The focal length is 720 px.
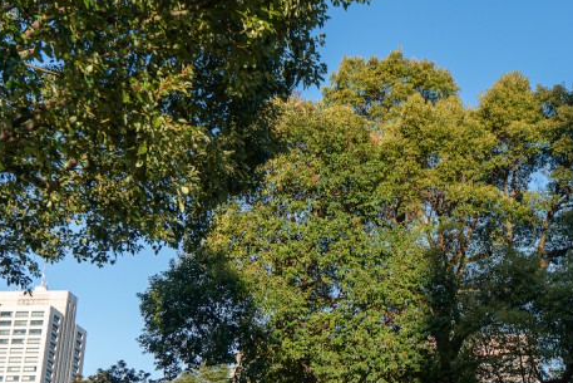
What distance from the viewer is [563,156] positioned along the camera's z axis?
23.4 m

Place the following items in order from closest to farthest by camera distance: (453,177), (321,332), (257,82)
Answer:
(257,82)
(321,332)
(453,177)

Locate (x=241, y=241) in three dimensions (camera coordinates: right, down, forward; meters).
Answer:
(-1.24, 1.46, 21.06)

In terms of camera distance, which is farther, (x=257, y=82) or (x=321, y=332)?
(x=321, y=332)

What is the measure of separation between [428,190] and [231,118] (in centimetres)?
1395

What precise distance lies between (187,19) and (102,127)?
5.41 feet

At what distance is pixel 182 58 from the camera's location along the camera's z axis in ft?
31.7

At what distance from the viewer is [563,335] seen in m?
19.6

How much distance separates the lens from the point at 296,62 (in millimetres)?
10835

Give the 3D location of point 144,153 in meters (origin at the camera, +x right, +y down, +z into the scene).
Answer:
(-1.51, -0.39, 8.36)

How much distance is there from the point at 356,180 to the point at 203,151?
478 inches

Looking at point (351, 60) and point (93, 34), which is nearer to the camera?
point (93, 34)

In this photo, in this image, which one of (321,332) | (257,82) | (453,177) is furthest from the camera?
(453,177)

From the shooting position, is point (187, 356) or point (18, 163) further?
point (187, 356)

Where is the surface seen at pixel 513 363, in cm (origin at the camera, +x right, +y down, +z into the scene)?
(701, 531, 2121)

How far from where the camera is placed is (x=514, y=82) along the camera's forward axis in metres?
24.1

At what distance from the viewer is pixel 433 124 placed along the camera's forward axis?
22.9m

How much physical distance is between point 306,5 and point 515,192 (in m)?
15.6

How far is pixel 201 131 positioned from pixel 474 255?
15191 mm

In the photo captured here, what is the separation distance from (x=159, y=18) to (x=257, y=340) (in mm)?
12898

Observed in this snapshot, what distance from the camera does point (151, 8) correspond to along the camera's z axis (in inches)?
343

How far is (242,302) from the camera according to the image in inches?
804

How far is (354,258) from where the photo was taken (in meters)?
19.7
